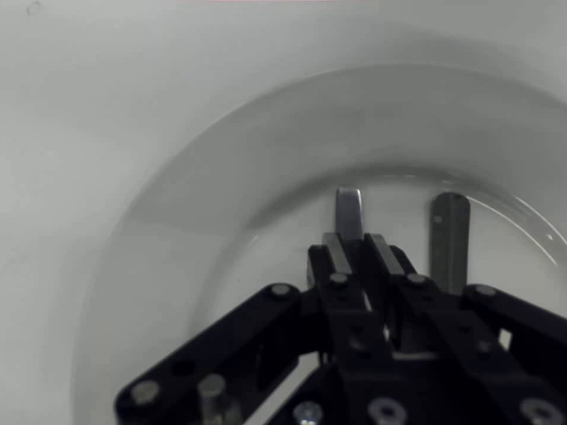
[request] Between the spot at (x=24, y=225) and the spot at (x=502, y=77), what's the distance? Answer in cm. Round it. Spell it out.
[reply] twenty-three centimetres
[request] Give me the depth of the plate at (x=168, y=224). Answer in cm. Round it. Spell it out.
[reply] sixteen centimetres
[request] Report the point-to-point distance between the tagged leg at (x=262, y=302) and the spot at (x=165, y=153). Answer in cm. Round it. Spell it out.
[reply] not visible
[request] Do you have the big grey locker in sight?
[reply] no
